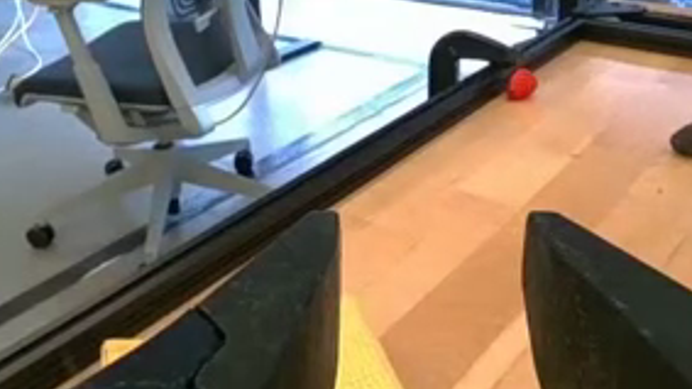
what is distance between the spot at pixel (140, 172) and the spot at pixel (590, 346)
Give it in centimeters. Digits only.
236.2
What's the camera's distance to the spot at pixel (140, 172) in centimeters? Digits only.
235.6
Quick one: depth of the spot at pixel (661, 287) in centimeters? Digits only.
8.1
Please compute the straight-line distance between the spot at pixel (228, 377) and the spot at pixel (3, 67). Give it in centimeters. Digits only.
367.3
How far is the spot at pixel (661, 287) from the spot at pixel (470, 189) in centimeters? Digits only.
45.1
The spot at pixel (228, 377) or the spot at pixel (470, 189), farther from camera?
spot at pixel (470, 189)
